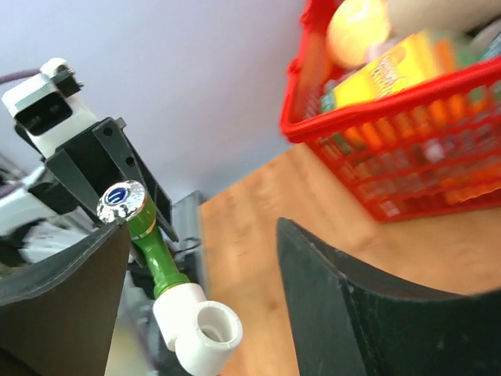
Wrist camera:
Operator: which direction does the red basket at [480, 175] need to be dragged to reach the white elbow fitting at [201, 329], right or left?
Robot: left
Operator: Which way in the image, up or down, should the robot move the white elbow fitting at [201, 329] to put it at the red basket at [480, 175]?
Robot: up
Operator: would the red basket at [480, 175] travel farther from the camera or closer to it on its way to the white elbow fitting at [201, 329]?
Robot: closer
